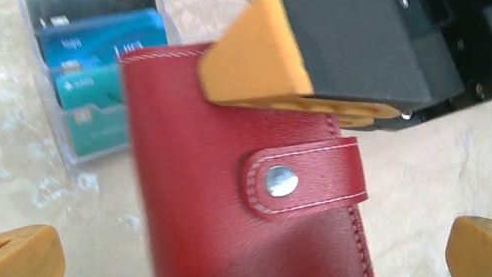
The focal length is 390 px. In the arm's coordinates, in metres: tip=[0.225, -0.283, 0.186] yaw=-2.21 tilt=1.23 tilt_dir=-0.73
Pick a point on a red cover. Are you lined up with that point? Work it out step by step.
Red cover: pixel (252, 263)
Where the gripper would land if lowered vertically: (226, 274)
Gap right in the picture ≈ 0.008 m
Gap up in the picture ≈ 0.003 m
Picture right, in the arm's axes = (cos(yaw), sin(yaw)) = (cos(-2.21), sin(-2.21)) = (-0.597, -0.803)
Picture up, in the arm's axes = (-sin(yaw), cos(yaw)) = (0.803, -0.597)
Move = gap right * picture right + gap up * picture up = 0.008 * (-0.597, -0.803) + 0.003 * (0.803, -0.597) = (-0.002, -0.008) m
Goal = tip + move = (0.225, -0.283) + (-0.002, -0.008) = (0.223, -0.291) m
Length of the move = sqrt((-0.002)^2 + (-0.008)^2) = 0.008 m
Lined up (within 0.02 m)? 0.008 < 0.02, so yes
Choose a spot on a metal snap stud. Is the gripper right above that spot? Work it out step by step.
Metal snap stud: pixel (281, 180)
Where the gripper would land if lowered vertically: (226, 274)
Gap right in the picture ≈ 0.012 m
Gap up in the picture ≈ 0.024 m
Picture right, in the arm's axes = (cos(yaw), sin(yaw)) = (cos(-2.21), sin(-2.21)) = (-0.597, -0.803)
Picture up, in the arm's axes = (-sin(yaw), cos(yaw)) = (0.803, -0.597)
Move = gap right * picture right + gap up * picture up = 0.012 * (-0.597, -0.803) + 0.024 * (0.803, -0.597) = (0.012, -0.024) m
Goal = tip + move = (0.225, -0.283) + (0.012, -0.024) = (0.237, -0.307) m
Length of the move = sqrt(0.012^2 + (-0.024)^2) = 0.027 m
Lined up (within 0.02 m)? 0.027 >= 0.02, so no
